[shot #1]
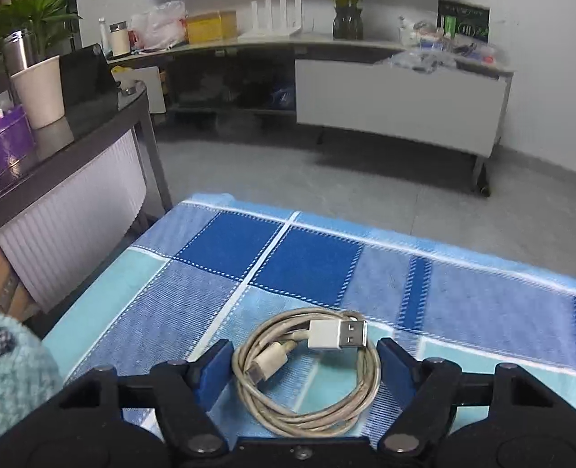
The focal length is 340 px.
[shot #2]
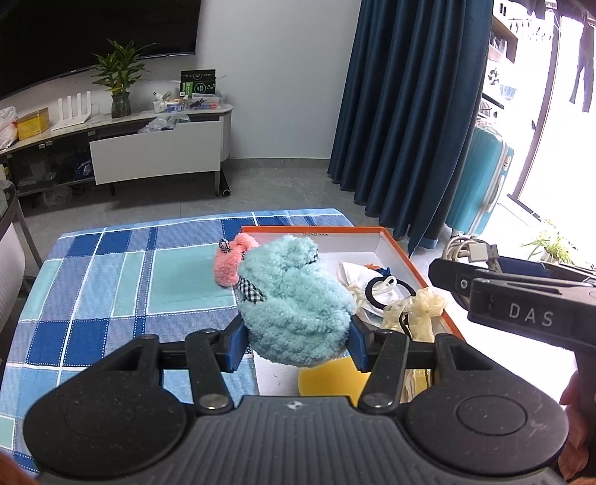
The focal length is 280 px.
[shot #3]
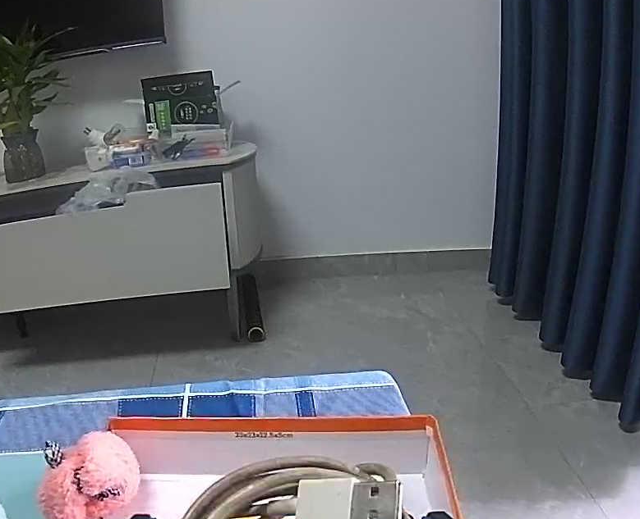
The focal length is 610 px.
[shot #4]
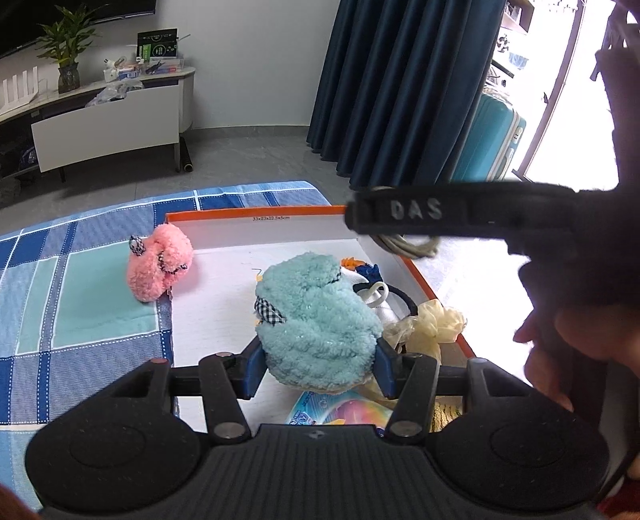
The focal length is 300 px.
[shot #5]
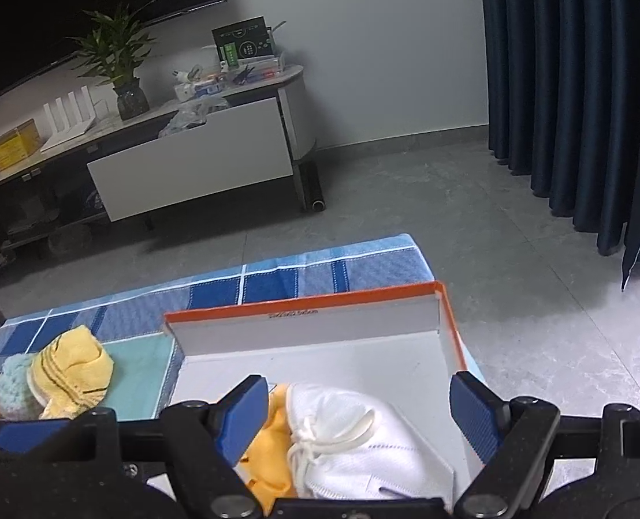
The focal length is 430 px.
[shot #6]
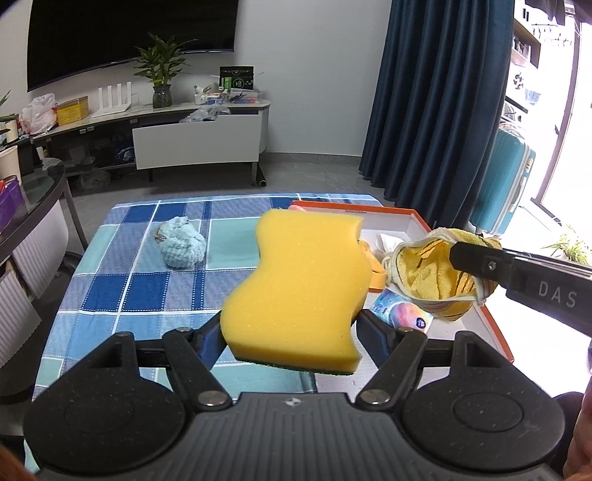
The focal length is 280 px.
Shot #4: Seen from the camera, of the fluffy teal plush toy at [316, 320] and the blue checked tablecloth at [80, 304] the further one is the blue checked tablecloth.
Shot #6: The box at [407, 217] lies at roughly 45.5 cm from the camera.
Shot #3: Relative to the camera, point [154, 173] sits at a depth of 121.8 cm.
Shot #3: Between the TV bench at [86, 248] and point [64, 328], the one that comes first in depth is the TV bench at [86, 248].
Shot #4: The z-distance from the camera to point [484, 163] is 103.9 cm.
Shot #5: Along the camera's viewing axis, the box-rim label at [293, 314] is 31.7 cm out.
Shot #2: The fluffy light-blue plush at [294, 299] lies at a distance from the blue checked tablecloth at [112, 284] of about 31.2 cm.
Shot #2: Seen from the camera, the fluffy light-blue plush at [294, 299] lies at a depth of 12.6 cm.
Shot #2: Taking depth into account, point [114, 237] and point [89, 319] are 17.6 cm apart.
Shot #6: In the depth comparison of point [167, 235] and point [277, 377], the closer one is point [277, 377].
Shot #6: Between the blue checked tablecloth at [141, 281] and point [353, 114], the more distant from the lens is point [353, 114].
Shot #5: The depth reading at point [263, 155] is 110.5 cm.
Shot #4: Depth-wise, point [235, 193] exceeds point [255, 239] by 6.6 cm.
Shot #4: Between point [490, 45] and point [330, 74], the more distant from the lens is point [330, 74].
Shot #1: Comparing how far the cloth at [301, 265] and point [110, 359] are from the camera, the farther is the cloth at [301, 265].
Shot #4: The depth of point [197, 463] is 4.7 cm.
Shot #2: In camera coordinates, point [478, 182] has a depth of 105.2 cm.
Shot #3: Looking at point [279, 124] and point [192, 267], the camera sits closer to point [192, 267].
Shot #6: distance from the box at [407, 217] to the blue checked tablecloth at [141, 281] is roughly 42.9 cm
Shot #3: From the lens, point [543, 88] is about 124.9 cm away.
